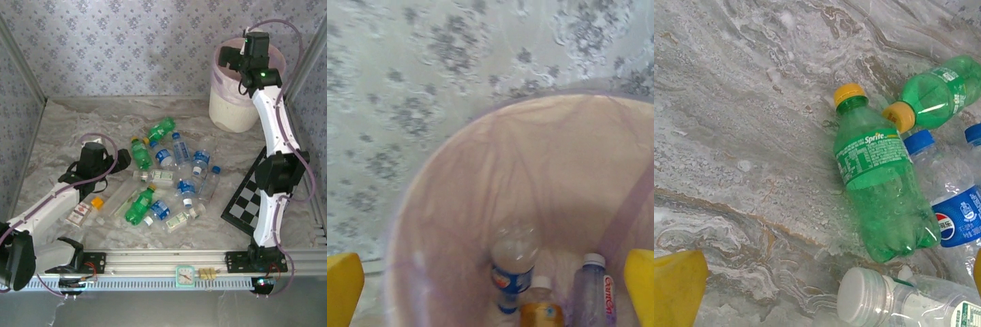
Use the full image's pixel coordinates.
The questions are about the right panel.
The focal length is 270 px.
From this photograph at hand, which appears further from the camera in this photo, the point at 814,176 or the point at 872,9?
the point at 872,9

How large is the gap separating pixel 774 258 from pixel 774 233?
0.73 inches

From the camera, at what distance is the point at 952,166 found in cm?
24.6

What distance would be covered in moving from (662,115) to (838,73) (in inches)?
6.83

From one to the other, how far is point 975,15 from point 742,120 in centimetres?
47.6

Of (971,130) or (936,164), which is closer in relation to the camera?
(936,164)

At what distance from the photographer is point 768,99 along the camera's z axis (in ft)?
0.82

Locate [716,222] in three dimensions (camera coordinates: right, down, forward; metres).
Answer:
(-0.074, 0.043, 0.201)

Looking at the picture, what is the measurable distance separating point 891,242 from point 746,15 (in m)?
0.25

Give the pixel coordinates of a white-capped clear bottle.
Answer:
(900, 303)

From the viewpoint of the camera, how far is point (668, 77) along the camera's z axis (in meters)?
0.22

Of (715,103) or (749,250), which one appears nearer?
(749,250)

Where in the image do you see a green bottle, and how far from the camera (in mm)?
[876, 180], 204 mm

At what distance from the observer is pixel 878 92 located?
1.005 feet

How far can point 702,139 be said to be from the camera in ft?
0.71

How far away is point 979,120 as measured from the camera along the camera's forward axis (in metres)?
0.36

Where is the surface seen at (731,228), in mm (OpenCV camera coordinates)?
(-64, 49, 204)

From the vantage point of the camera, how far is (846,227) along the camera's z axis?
0.783ft

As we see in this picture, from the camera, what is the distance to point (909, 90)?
27.3 centimetres
